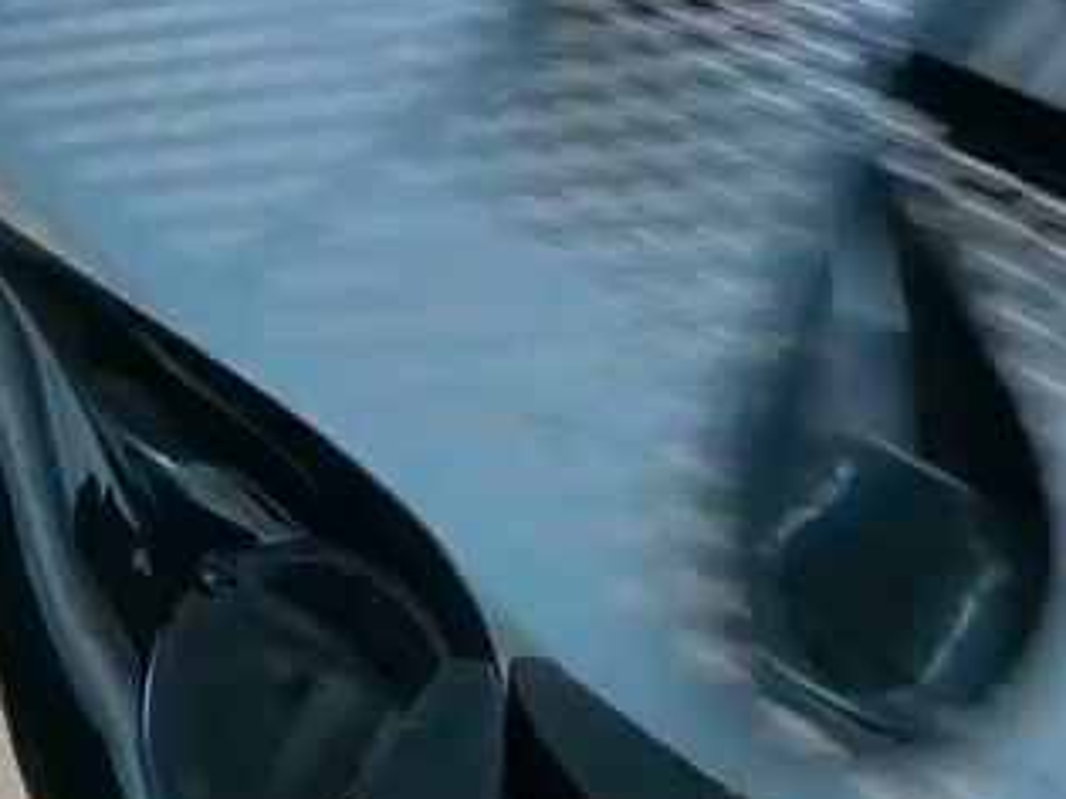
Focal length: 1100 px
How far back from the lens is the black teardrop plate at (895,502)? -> Around 16.4 centimetres.
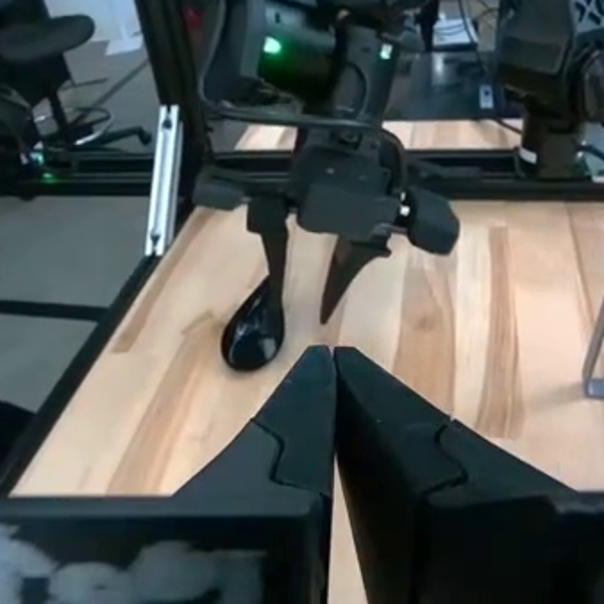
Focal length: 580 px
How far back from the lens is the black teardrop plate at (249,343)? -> Around 43.4 centimetres.
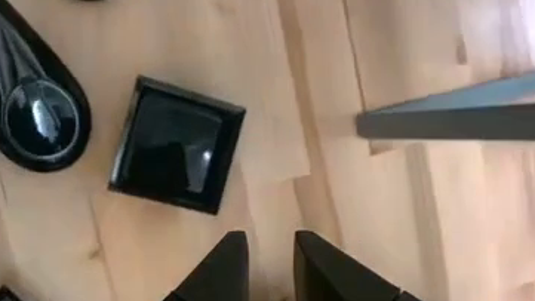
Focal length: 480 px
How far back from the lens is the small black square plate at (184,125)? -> Around 26.7 centimetres.
